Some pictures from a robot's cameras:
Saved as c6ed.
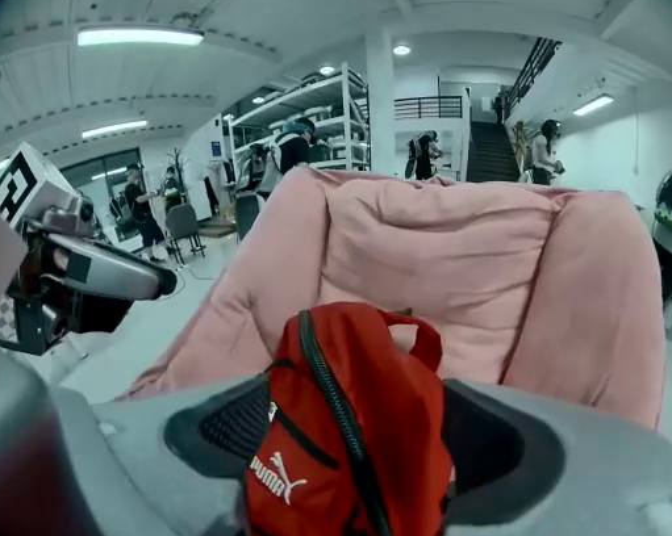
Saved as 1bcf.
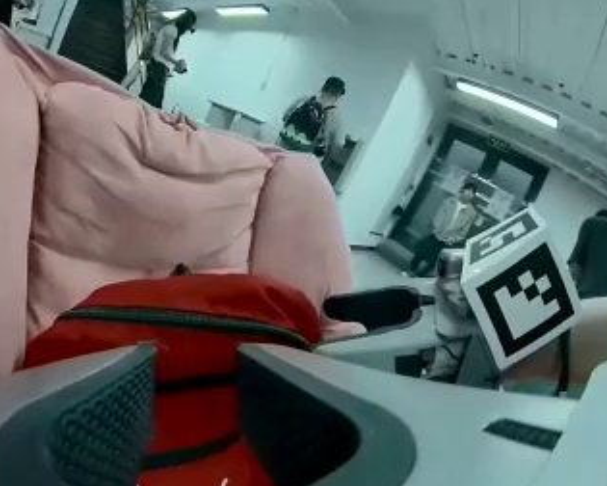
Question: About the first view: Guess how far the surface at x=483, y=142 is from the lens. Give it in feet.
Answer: The surface at x=483, y=142 has a depth from the camera of 12.7 ft.

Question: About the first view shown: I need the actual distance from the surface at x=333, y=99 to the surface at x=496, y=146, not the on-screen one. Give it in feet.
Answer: The direct distance between the surface at x=333, y=99 and the surface at x=496, y=146 works out to 14.7 ft.

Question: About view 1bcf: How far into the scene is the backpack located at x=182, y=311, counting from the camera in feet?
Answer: The backpack located at x=182, y=311 has a depth from the camera of 0.7 ft.

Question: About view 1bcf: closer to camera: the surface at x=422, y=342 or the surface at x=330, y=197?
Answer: Of the two, the surface at x=422, y=342 and the surface at x=330, y=197, the one nearest the camera is the surface at x=422, y=342.

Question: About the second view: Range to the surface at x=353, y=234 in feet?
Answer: The surface at x=353, y=234 has a depth from the camera of 14.3 ft.

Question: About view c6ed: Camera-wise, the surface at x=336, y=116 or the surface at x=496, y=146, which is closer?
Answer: In the comparison between the surface at x=336, y=116 and the surface at x=496, y=146, the closer to the camera is the surface at x=336, y=116.

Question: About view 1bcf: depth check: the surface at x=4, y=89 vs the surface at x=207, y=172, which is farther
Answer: From the camera's viewpoint, the farther of the surface at x=4, y=89 and the surface at x=207, y=172 is the surface at x=207, y=172.

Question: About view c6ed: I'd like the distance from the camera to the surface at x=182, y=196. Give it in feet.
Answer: The depth of the surface at x=182, y=196 is 9.7 ft.

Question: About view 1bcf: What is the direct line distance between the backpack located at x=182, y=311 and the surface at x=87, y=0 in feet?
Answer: Measured point to point, the backpack located at x=182, y=311 and the surface at x=87, y=0 are 20.4 ft apart.

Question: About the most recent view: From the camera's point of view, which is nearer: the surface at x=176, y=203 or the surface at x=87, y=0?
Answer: The nearer to the camera, of the surface at x=176, y=203 and the surface at x=87, y=0, is the surface at x=176, y=203.

